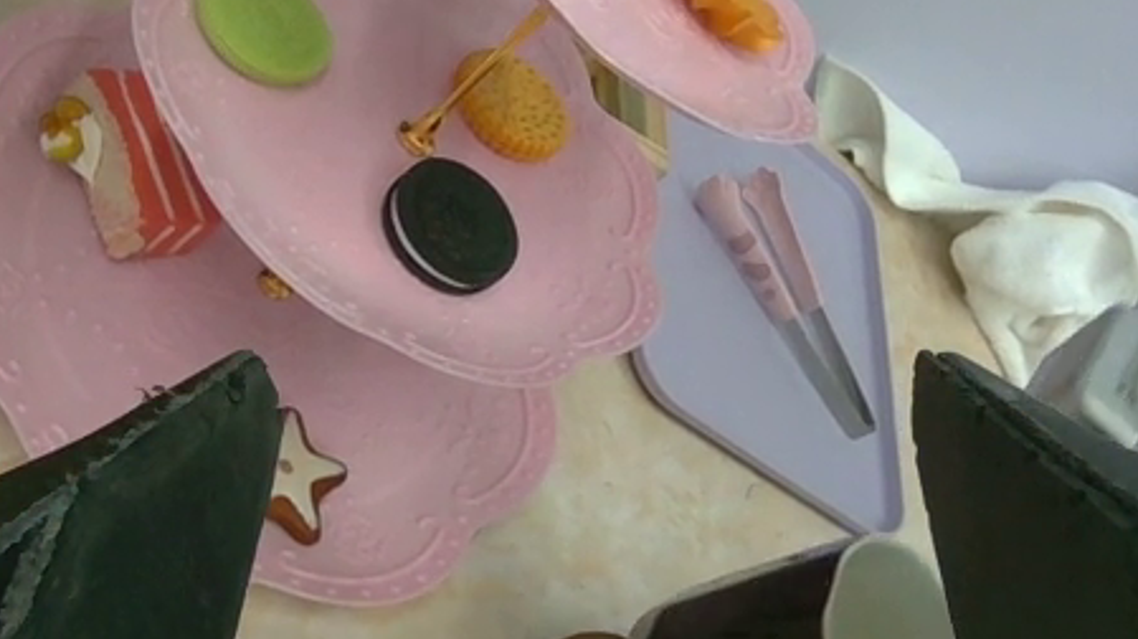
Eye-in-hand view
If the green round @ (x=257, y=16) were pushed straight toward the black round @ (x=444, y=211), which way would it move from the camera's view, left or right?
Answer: Right.
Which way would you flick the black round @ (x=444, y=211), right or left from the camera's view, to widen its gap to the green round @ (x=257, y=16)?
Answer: Right.
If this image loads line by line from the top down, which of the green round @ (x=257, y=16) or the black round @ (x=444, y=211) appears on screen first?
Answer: The green round.
